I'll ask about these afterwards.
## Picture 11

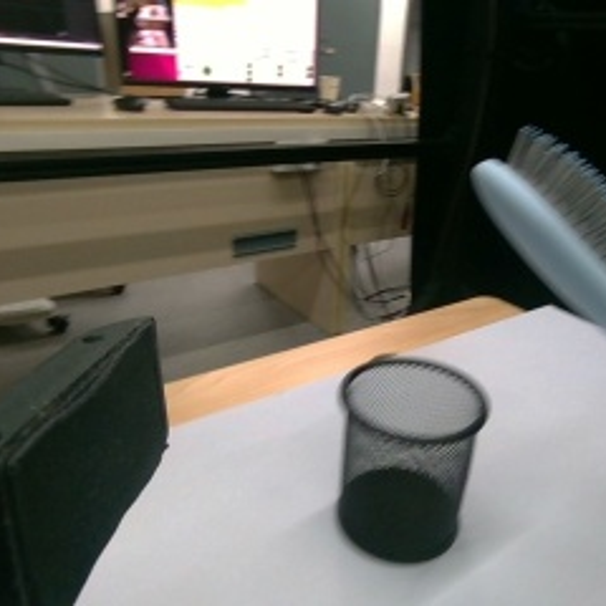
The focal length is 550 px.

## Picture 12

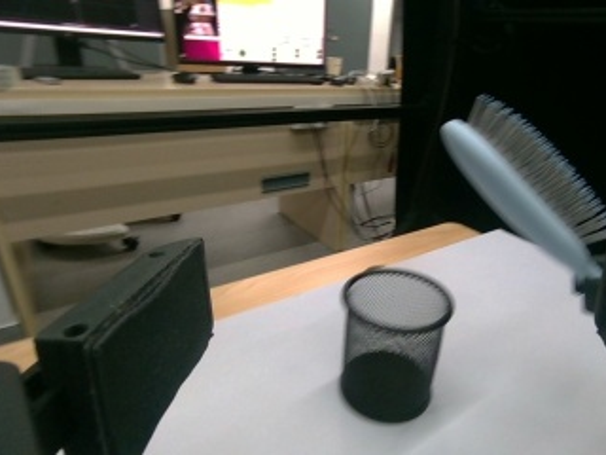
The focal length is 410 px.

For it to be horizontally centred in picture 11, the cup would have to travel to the left.
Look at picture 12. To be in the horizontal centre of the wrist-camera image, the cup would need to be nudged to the left.
